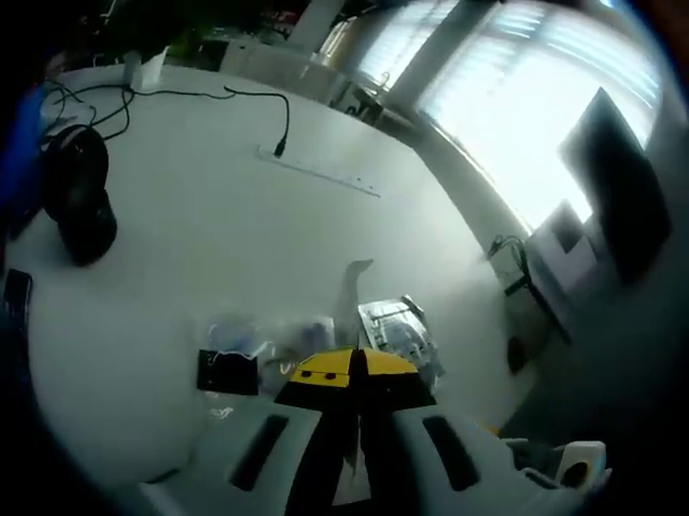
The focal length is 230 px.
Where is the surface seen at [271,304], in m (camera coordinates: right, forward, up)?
(-0.085, 0.230, -0.061)

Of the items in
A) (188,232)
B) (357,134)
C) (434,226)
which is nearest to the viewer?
(188,232)

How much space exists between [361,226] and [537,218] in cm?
104.7

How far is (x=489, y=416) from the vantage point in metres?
0.27

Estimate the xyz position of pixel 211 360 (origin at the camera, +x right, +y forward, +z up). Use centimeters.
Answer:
(-12.3, 15.6, -10.0)

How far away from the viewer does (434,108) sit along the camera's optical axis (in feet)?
5.22

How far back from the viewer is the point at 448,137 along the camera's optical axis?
56.24 inches

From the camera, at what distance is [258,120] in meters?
0.47

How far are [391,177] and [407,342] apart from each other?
1.580 ft

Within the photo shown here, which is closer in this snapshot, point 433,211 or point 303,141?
point 303,141

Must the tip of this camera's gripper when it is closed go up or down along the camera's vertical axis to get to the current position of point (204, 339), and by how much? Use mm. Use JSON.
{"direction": "down", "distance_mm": 34}

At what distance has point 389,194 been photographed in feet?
1.81

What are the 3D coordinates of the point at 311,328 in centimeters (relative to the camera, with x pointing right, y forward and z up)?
(-4.3, 23.7, -8.9)

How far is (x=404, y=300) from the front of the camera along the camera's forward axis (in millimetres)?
333

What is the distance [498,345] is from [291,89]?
3.807ft

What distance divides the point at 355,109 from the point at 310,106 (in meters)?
1.67

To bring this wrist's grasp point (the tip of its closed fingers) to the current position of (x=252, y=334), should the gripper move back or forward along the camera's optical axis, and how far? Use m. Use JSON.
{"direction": "forward", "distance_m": 0.071}

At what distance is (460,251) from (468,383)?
37.1 centimetres

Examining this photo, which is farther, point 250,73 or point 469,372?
point 250,73

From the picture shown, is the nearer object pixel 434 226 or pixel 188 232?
pixel 188 232

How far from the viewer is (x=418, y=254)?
446mm

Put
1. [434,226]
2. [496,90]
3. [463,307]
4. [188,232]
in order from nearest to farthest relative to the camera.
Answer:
[188,232] < [463,307] < [434,226] < [496,90]

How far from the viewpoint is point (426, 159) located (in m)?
1.56

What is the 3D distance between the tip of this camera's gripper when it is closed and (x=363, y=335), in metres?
0.15

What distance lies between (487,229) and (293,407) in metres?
1.30

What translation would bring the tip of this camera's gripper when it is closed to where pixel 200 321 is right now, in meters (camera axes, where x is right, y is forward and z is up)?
(-0.141, 0.050, -0.020)

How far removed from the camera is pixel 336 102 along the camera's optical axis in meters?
2.29
